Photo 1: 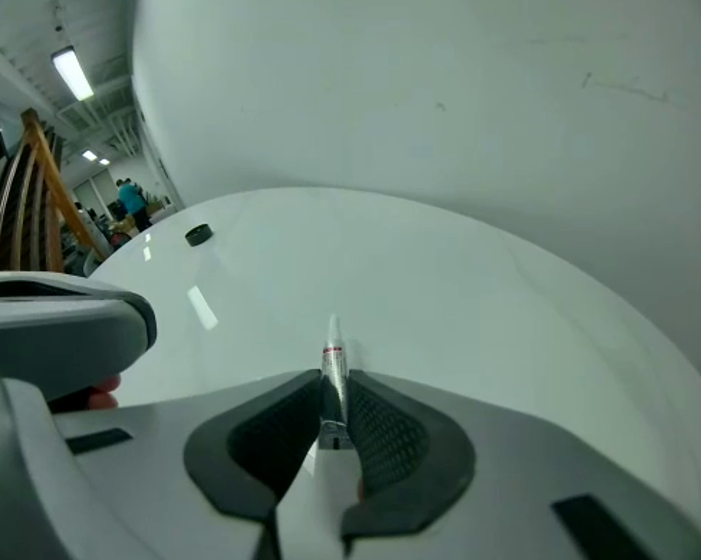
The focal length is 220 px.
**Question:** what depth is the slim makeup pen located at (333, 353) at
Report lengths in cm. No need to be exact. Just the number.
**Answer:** 12

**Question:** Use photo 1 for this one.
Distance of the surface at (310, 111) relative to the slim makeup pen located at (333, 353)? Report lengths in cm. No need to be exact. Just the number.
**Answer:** 40

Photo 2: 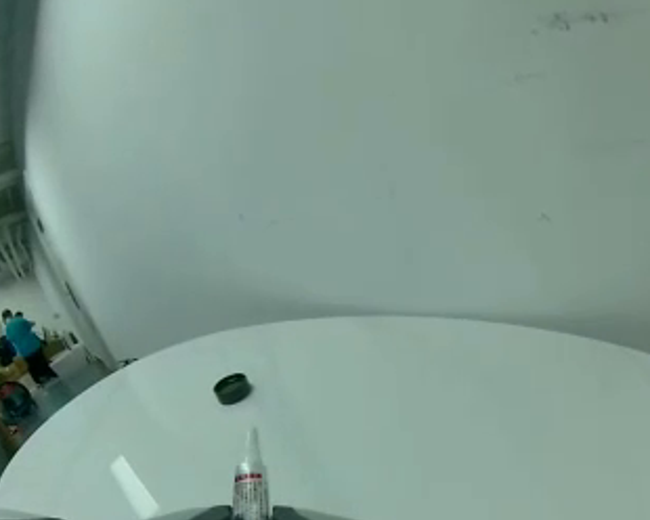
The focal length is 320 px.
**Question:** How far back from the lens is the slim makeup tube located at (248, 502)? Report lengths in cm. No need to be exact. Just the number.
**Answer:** 9

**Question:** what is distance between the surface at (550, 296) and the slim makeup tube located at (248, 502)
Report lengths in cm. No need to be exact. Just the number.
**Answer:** 40

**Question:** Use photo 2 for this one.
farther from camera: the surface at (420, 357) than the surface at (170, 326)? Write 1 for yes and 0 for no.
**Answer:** 0

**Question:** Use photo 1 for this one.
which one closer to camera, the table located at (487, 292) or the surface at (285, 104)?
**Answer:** table located at (487, 292)

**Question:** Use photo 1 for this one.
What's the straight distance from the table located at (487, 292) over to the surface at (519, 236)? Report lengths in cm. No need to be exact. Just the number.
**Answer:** 13

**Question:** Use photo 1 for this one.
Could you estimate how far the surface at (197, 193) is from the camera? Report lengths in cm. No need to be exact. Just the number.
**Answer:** 133

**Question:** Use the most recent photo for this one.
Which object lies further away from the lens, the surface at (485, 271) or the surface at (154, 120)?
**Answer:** surface at (154, 120)

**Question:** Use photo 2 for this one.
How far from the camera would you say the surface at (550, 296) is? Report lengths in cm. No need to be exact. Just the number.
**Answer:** 35

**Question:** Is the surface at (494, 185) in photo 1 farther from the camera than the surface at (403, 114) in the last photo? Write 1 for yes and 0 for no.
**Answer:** 0

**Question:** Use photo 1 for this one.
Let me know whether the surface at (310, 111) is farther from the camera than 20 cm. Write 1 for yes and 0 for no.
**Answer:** 1

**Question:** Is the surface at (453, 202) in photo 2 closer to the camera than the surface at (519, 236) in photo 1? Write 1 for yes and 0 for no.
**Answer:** 0

